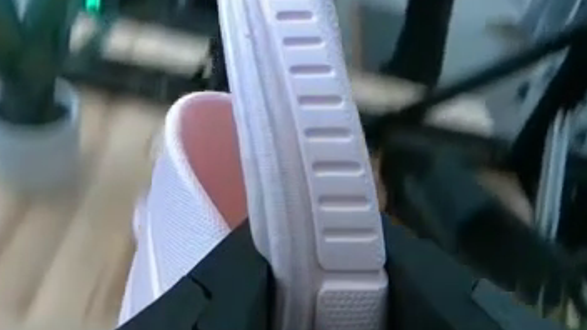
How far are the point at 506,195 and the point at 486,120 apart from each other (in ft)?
0.509

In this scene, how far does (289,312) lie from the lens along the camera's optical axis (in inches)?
3.21

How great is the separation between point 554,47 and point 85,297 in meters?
0.586

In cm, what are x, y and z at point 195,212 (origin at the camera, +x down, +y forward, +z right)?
(1.2, 13.2, -2.4)

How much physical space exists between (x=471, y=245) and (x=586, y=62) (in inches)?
10.87

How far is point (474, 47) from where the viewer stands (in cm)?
321.0

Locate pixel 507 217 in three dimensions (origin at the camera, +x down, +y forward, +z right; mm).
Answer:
(54, 567, 221)

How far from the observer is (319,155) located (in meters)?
0.087

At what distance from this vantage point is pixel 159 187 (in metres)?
0.152

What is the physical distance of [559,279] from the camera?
0.548 metres

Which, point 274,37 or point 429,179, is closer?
point 274,37

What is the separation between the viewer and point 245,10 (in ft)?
0.322

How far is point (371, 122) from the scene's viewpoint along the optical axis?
73.1cm

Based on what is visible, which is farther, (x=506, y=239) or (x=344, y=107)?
(x=506, y=239)

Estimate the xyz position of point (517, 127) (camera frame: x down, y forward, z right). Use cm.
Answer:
(-5.3, 75.8, 31.1)

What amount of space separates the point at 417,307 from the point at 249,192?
3.2cm

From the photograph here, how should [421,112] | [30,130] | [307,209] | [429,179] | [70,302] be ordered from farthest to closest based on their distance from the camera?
1. [421,112]
2. [429,179]
3. [30,130]
4. [70,302]
5. [307,209]

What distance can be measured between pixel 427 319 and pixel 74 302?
1.521 ft

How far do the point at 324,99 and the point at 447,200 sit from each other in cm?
50.4

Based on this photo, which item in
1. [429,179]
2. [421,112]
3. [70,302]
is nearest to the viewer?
[70,302]

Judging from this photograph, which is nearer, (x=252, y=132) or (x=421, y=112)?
(x=252, y=132)

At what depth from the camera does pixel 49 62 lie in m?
0.474

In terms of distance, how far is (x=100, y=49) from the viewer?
756mm
